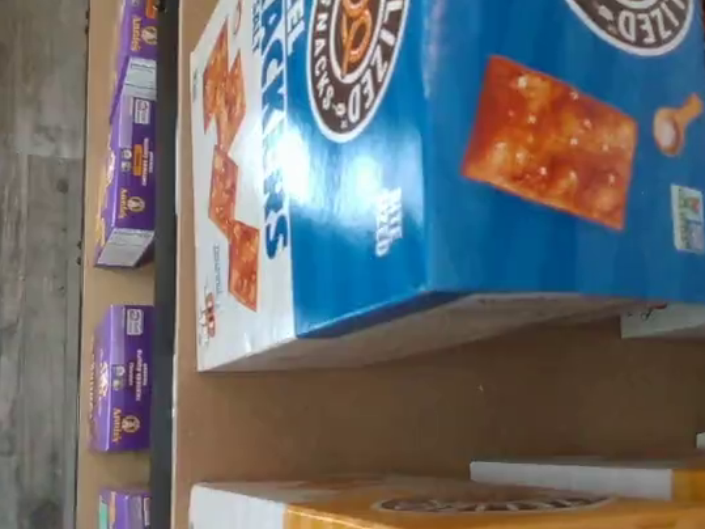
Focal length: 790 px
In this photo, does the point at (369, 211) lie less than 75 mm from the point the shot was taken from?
No
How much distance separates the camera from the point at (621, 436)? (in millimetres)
407 mm
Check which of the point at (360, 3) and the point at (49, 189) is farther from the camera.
The point at (49, 189)
